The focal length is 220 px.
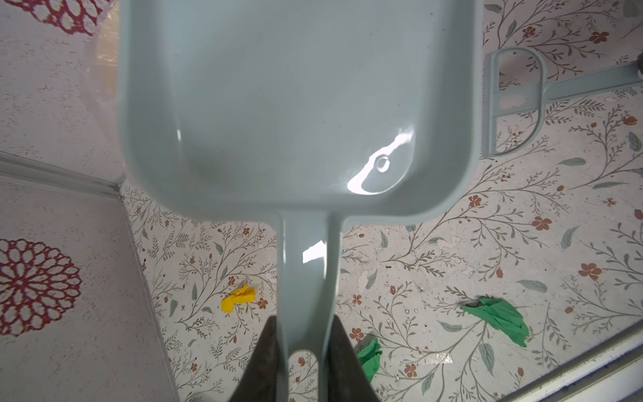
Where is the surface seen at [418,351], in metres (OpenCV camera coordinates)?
(0.159, 0.193, 0.306)

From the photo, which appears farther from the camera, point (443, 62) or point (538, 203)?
point (538, 203)

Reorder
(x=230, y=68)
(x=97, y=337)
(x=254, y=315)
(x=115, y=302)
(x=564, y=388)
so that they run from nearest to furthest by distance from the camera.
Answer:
(x=230, y=68) < (x=564, y=388) < (x=254, y=315) < (x=97, y=337) < (x=115, y=302)

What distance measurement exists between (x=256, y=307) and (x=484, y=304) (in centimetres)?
34.0

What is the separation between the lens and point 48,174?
1.702 feet

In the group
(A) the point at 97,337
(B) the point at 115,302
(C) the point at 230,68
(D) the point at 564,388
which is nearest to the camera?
(C) the point at 230,68

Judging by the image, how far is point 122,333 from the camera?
1.552 ft

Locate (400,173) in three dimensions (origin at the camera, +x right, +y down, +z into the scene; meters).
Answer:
(0.041, -0.010, 0.094)

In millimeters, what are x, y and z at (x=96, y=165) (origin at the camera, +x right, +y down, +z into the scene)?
(-531, -85, 584)

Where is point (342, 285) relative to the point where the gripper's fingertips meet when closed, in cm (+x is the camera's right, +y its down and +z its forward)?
(6.5, 7.7, 26.3)

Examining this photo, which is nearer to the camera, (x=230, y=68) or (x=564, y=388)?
(x=230, y=68)

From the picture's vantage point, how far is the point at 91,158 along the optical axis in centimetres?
56.6

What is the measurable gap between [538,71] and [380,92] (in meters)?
0.40

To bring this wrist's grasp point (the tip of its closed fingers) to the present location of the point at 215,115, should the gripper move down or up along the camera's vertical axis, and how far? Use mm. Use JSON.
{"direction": "up", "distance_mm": 81}

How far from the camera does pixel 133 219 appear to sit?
56.3 centimetres

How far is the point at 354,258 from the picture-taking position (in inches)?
14.13

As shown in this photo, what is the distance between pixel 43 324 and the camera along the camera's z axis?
38.6 cm

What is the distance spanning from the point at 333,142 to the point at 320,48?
0.03 meters

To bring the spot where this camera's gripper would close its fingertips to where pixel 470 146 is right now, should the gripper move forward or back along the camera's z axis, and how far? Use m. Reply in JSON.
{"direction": "back", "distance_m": 0.017}

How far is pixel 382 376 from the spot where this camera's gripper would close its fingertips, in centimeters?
30.8

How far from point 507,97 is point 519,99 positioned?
0.046 ft

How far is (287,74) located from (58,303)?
60.0cm

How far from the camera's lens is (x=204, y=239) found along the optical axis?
47.2cm

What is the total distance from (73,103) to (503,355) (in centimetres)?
82.8

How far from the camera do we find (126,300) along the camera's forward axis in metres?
0.52

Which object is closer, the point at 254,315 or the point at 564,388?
the point at 564,388

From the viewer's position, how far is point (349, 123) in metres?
0.09
